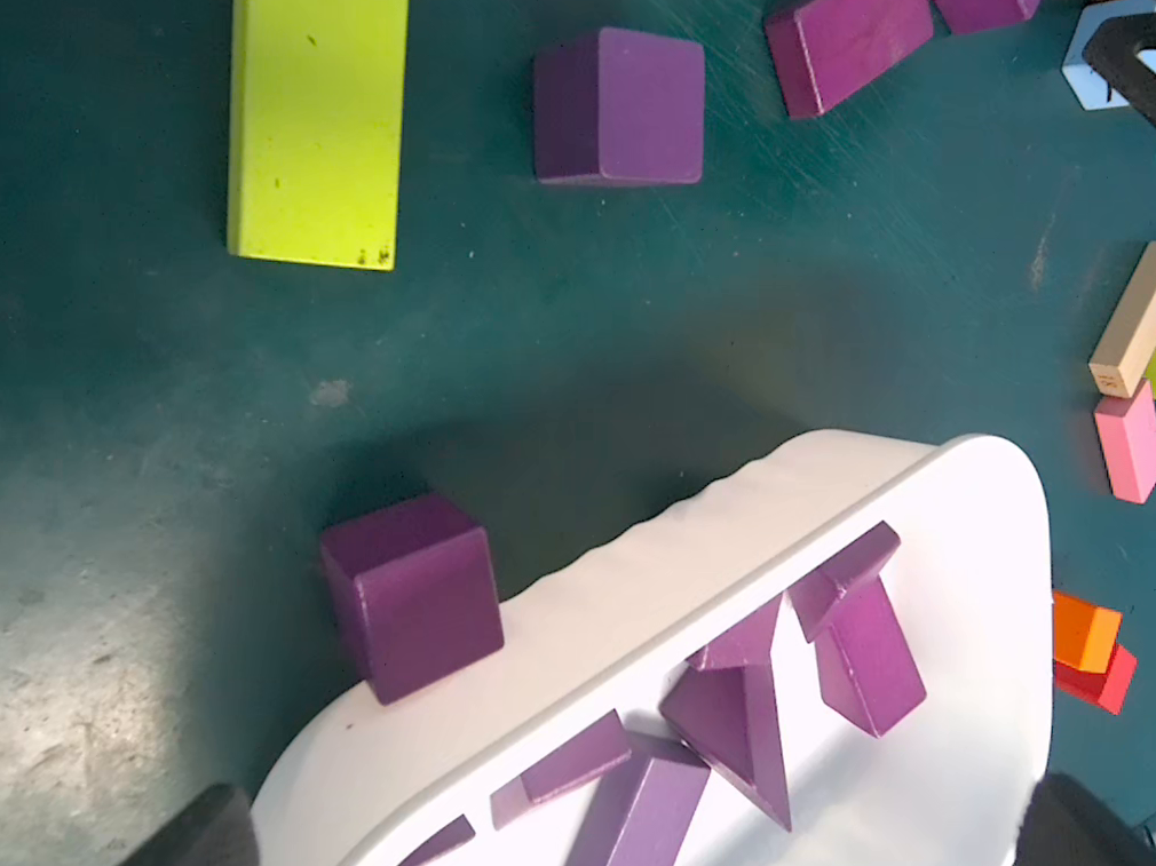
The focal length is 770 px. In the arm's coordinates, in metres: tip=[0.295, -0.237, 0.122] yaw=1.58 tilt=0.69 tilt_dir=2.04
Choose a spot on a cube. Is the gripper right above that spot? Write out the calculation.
Cube: at (413, 597)
Where the gripper would land: (405, 566)
Offset right in the image: about 0.001 m
Offset up in the image: about -0.007 m
Image right, in the arm's axes = (cos(yaw), sin(yaw)) = (cos(1.58), sin(1.58)) = (-0.009, 1.000)
Image up, in the arm's axes = (-sin(yaw), cos(yaw)) = (-1.000, -0.009)
Move = offset right * image right + offset up * image up = 0.001 * (-0.009, 1.000) + (-0.007) * (-1.000, -0.009) = (0.007, 0.001) m
New position = tip + move = (0.295, -0.237) + (0.007, 0.001) = (0.302, -0.236) m
Length of the move = sqrt(0.007^2 + 0.001^2) = 0.007 m
Lined up (within 0.02 m)? 0.007 < 0.02, so yes
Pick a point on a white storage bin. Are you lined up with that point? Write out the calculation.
White storage bin: at (918, 804)
Where the gripper would land: (405, 566)
Offset right in the image: about 0.180 m
Offset up in the image: about -0.133 m
Image right, in the arm's axes = (cos(yaw), sin(yaw)) = (cos(1.58), sin(1.58)) = (-0.009, 1.000)
Image up, in the arm's axes = (-sin(yaw), cos(yaw)) = (-1.000, -0.009)
Move = offset right * image right + offset up * image up = 0.180 * (-0.009, 1.000) + (-0.133) * (-1.000, -0.009) = (0.131, 0.181) m
New position = tip + move = (0.295, -0.237) + (0.131, 0.181) = (0.426, -0.056) m
Length of the move = sqrt(0.131^2 + 0.181^2) = 0.223 m
Lined up (within 0.02 m)? 0.223 >= 0.02, so no
